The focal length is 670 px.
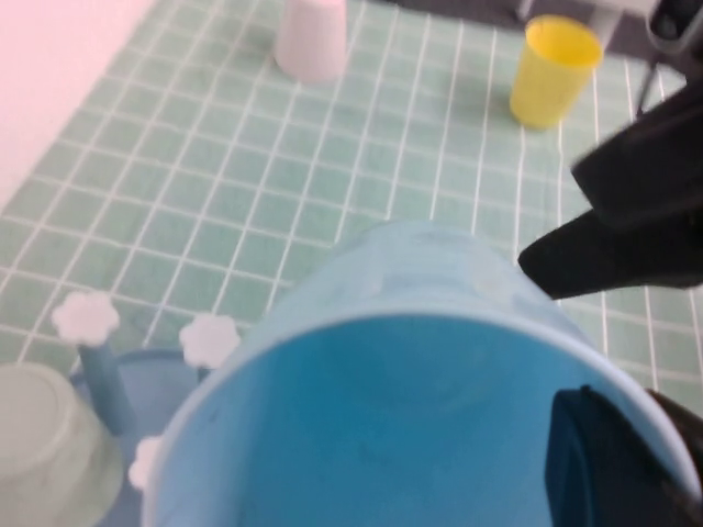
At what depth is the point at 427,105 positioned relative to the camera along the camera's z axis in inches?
28.11

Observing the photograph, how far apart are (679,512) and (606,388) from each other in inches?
1.33

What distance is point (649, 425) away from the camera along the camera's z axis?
3.83 inches

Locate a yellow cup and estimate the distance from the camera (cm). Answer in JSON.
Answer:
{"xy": [554, 68], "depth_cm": 65.7}

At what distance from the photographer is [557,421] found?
0.113 metres

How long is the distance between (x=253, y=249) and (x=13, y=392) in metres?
0.263

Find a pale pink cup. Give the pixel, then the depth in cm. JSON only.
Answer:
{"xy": [313, 38], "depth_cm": 67.6}

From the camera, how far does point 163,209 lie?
0.573m

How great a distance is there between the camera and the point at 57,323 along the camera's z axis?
343mm

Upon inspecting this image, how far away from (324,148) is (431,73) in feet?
0.606

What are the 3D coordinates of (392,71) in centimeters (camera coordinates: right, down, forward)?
(4.3, -22.0, 74.2)

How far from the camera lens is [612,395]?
106 millimetres

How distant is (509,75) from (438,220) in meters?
0.256

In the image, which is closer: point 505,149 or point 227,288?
point 227,288

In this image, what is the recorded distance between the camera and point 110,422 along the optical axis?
429 millimetres

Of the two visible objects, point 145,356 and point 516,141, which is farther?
point 516,141

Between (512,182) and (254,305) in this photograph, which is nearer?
(254,305)

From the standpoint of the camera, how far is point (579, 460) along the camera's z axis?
0.319 ft

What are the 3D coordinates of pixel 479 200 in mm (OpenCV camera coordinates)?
(120, -67, 636)
